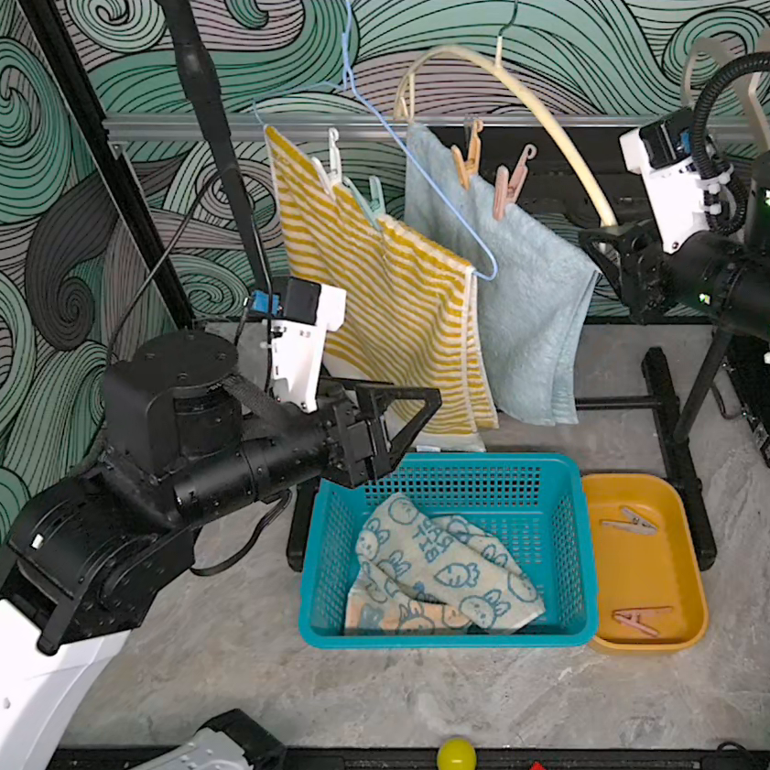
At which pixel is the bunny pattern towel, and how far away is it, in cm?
(419, 572), 88.0 cm
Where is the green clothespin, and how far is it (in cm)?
(376, 203), 67.0 cm
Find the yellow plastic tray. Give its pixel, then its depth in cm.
(651, 586), 90.3 cm
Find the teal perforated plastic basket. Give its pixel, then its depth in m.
(534, 505), 0.970 m
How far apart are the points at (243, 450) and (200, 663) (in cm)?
56.1
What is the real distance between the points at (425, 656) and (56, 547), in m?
0.586
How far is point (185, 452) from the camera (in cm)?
38.2
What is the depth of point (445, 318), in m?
0.662
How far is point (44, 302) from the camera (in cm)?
88.0
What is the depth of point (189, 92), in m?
0.593
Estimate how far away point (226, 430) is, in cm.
39.4
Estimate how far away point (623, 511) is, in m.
0.976
